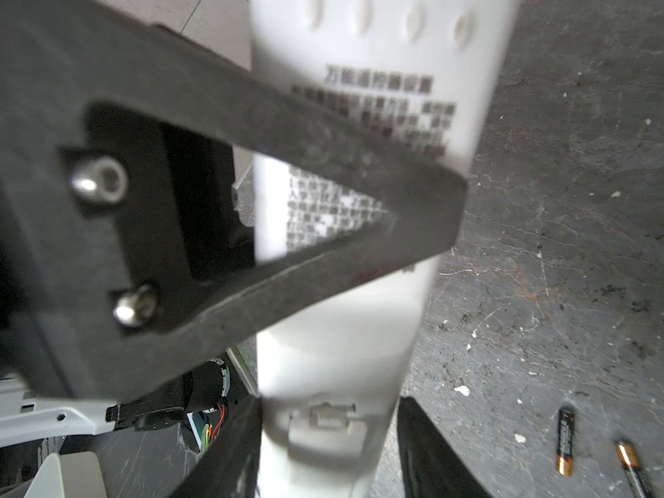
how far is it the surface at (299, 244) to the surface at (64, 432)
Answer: 36.8 centimeters
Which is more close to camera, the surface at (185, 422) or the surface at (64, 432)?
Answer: the surface at (64, 432)
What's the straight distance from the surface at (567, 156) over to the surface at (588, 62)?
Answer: 10.2 centimeters
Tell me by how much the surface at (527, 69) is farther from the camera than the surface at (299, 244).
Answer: 25.7 centimeters
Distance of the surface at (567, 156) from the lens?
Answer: 27.8 centimeters
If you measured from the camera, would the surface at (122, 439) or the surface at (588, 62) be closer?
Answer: the surface at (588, 62)
